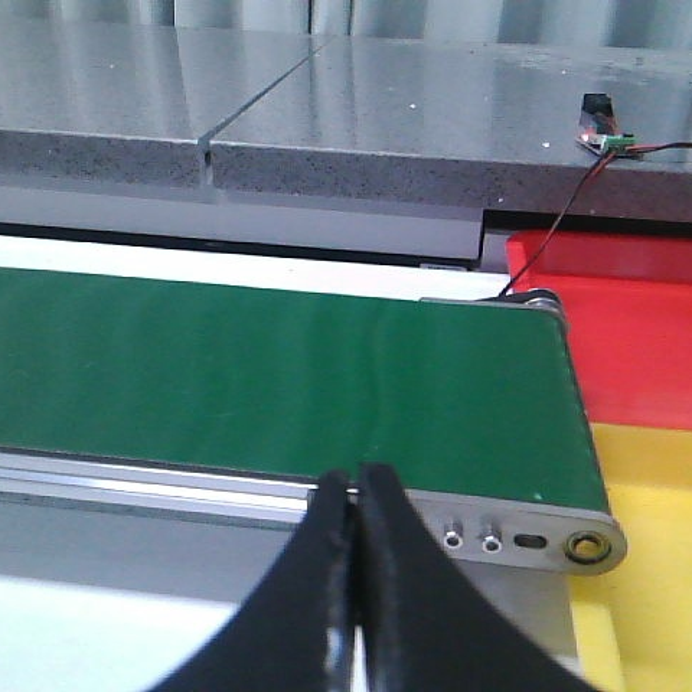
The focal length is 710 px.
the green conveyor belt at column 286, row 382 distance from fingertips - 205 millimeters
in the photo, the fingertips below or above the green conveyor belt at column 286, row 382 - below
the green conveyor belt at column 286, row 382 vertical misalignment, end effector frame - 64 millimeters down
